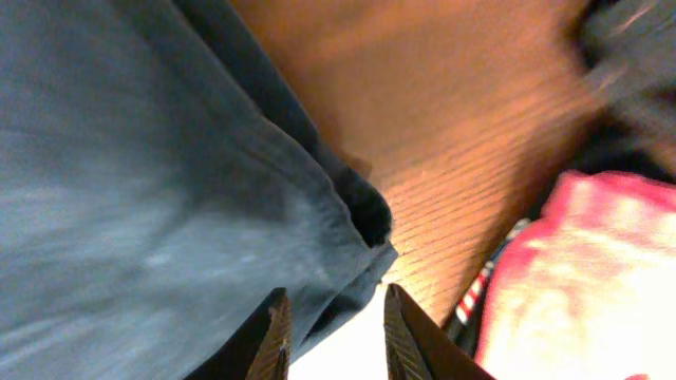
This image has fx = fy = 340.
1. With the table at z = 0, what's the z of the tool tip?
4.4 cm
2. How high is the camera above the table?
12.0 cm
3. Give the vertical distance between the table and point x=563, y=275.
2.7 cm
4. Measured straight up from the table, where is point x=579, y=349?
3.1 cm
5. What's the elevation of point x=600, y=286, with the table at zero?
3.2 cm
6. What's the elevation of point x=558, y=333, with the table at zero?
2.9 cm
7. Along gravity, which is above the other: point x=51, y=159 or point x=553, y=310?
point x=553, y=310
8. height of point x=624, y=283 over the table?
3.4 cm
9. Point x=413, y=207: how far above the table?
0.0 cm
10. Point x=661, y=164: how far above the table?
1.8 cm
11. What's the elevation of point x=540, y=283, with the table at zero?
2.4 cm
